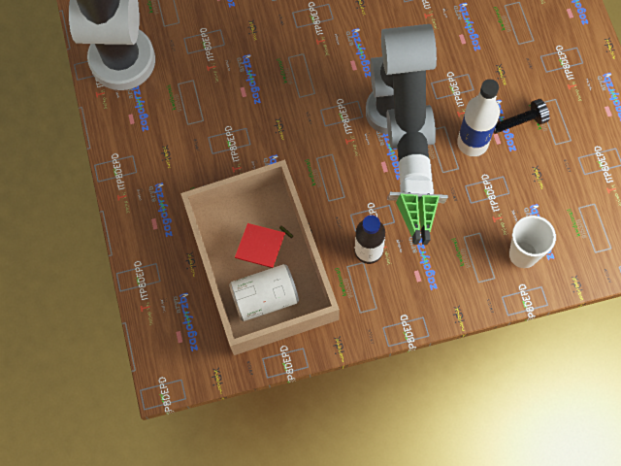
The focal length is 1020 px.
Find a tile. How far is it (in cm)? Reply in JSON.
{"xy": [259, 245], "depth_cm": 184.6}
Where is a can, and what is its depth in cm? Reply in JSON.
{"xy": [264, 292], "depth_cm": 179.4}
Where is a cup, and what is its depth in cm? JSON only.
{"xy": [531, 241], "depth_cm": 187.5}
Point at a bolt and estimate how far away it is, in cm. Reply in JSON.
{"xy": [535, 114], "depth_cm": 194.1}
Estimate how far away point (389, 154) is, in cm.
195.6
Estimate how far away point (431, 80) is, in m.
2.005
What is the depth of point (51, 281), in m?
2.589
